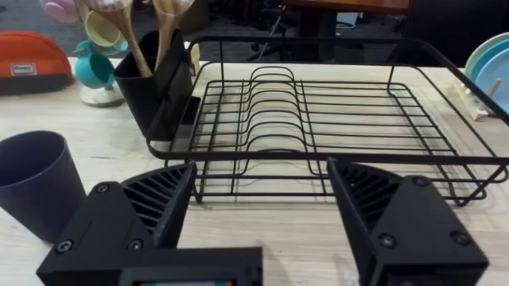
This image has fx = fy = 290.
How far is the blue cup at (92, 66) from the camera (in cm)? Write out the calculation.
True span ≈ 5.5 cm
Edge pixels: (80, 80), (103, 56)
Span in the image = √((103 − 80)² + (80 − 56)²) = 33 px
Distance from the camera = focal length × true span ÷ span in the image = 290 × 5.5 ÷ 33 = 48.3 cm
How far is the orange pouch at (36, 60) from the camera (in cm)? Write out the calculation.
True span ≈ 10.5 cm
Edge pixels: (36, 33), (36, 92)
Span in the image = 92 − 33 = 59 px
Distance from the camera = focal length × true span ÷ span in the image = 290 × 10.5 ÷ 59 = 51.6 cm
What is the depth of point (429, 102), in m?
0.526
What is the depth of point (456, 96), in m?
0.542
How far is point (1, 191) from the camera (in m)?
0.238
